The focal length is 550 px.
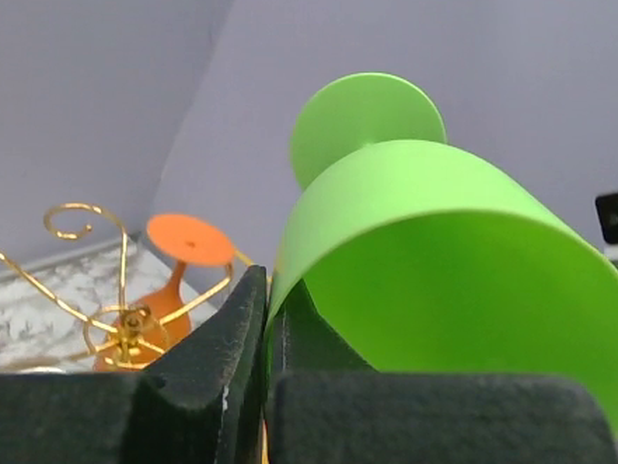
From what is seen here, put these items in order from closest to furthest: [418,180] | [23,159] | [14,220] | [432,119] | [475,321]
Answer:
[418,180] → [475,321] → [432,119] → [23,159] → [14,220]

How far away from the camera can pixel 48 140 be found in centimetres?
74.1

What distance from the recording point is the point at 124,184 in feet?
3.088

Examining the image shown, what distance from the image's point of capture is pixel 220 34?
0.891 m

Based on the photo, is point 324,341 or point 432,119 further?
point 432,119

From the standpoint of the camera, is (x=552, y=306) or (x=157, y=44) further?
(x=157, y=44)

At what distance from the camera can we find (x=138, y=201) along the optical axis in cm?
100.2

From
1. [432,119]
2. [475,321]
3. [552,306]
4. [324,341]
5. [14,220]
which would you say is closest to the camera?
[324,341]

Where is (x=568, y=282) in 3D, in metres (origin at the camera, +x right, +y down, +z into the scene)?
(0.066, 0.013, 0.140)

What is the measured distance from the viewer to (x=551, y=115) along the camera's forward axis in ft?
2.235

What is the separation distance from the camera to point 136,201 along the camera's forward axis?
99.8cm

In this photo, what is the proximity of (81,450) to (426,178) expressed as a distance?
0.098 m

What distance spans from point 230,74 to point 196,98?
0.272 ft

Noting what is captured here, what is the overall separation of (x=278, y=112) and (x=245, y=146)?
8.6 centimetres

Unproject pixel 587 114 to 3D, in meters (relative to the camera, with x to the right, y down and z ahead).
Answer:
(0.338, -0.143, 0.662)

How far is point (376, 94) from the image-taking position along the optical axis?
0.823 feet

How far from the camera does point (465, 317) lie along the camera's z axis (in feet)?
0.563

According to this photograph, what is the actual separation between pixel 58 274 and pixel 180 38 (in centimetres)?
41.3

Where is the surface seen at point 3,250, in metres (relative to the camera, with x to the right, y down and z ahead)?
(-0.444, 0.026, 0.786)

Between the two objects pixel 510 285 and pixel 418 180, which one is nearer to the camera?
pixel 418 180

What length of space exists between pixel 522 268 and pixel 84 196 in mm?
833

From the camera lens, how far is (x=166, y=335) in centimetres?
38.9

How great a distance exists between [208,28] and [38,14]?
302 mm
